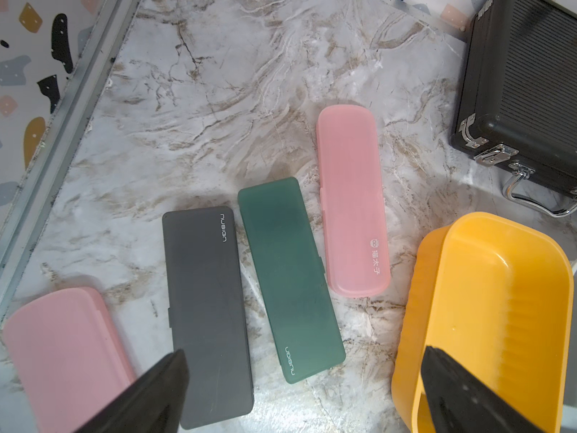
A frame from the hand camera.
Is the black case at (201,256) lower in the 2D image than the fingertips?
nope
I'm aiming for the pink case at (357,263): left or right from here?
right
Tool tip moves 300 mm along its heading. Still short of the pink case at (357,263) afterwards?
nope
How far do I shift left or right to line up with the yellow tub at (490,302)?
24.5 cm right
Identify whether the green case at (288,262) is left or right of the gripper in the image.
left
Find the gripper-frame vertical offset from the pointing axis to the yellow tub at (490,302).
14.2 cm down
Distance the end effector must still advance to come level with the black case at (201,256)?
around 14.2 cm
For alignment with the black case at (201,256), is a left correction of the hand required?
yep
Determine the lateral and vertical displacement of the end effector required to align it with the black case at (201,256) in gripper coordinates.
10.3 cm left / 4.8 cm down
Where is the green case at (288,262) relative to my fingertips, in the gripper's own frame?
1.8 cm left / 6.3 cm down / 15.4 cm forward
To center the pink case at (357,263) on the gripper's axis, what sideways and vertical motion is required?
6.2 cm right / 7.8 cm down
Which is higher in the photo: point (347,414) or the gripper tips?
the gripper tips
